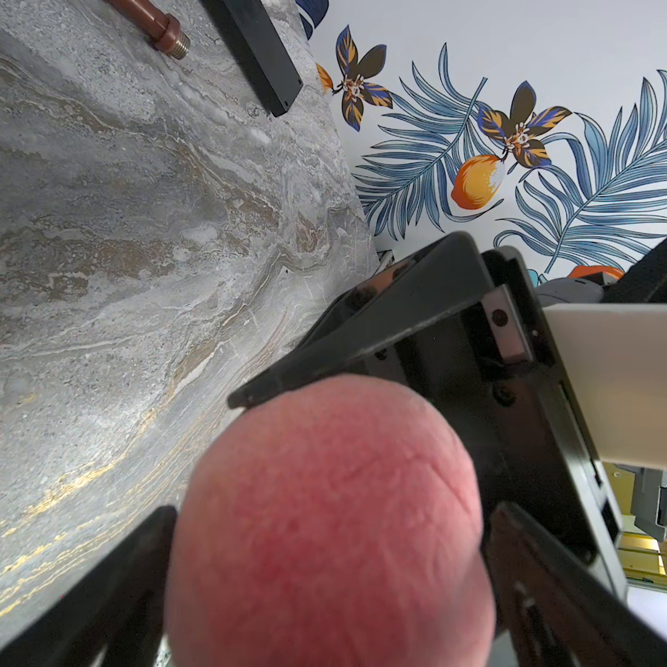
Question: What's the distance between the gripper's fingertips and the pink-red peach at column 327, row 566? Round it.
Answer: Approximately 0.03m.

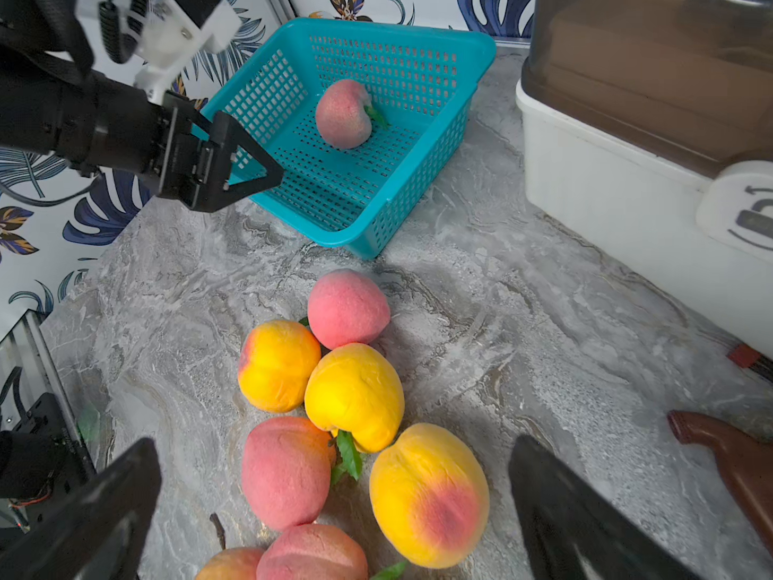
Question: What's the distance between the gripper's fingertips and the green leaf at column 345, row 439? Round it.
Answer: Approximately 0.20m.

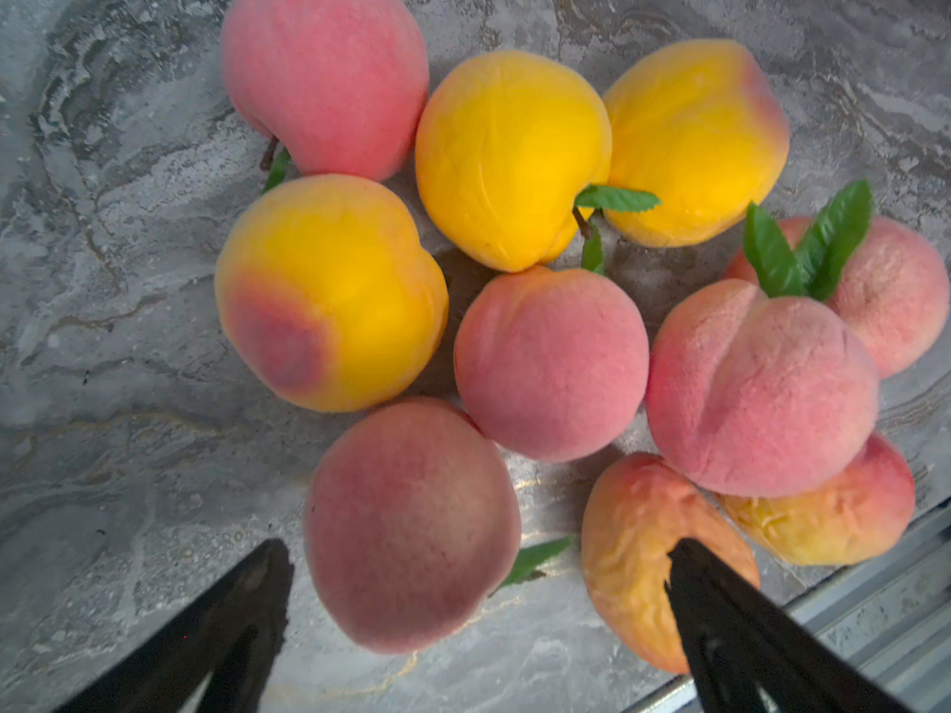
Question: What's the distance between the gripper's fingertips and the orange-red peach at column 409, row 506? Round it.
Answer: Approximately 0.03m.

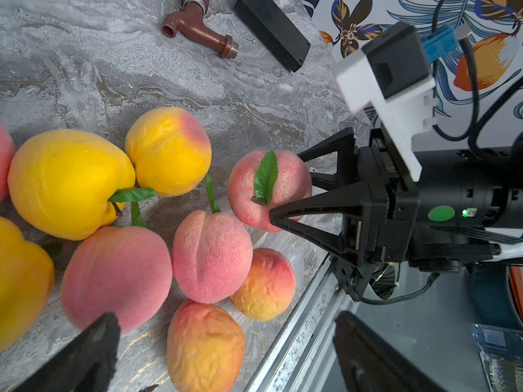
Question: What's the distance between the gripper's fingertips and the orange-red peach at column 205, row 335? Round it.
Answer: Approximately 0.11m.

